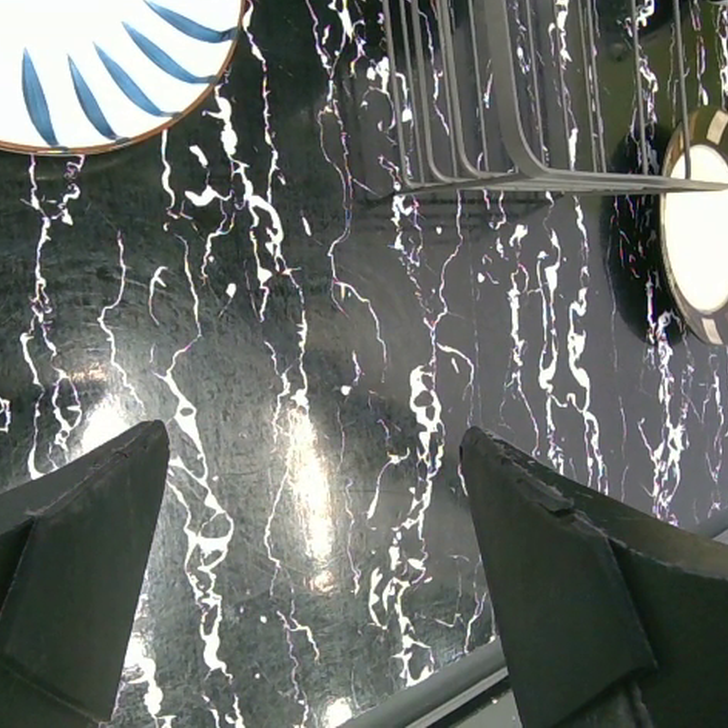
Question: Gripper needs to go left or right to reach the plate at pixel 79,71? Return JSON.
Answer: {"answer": "left"}

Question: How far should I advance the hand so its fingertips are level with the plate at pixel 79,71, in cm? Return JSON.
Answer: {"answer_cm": 18.0}

